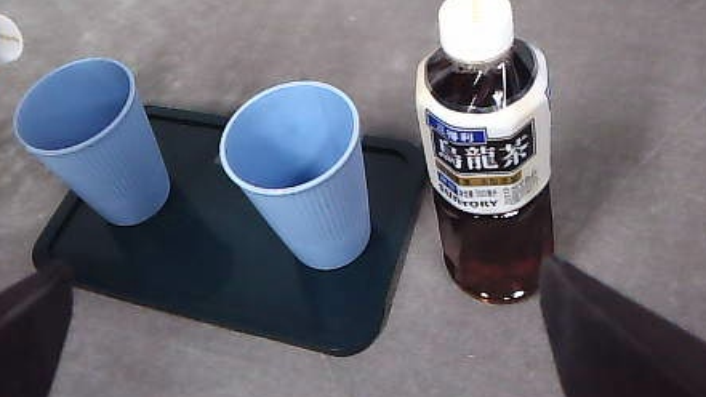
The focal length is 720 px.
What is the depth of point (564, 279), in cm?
11.2
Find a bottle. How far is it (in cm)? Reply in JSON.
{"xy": [482, 87], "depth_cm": 31.5}
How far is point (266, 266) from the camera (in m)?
0.482
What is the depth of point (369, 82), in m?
0.576
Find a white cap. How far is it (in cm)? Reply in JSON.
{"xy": [476, 16], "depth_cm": 30.3}
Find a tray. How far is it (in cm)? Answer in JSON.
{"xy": [205, 260], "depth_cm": 49.7}
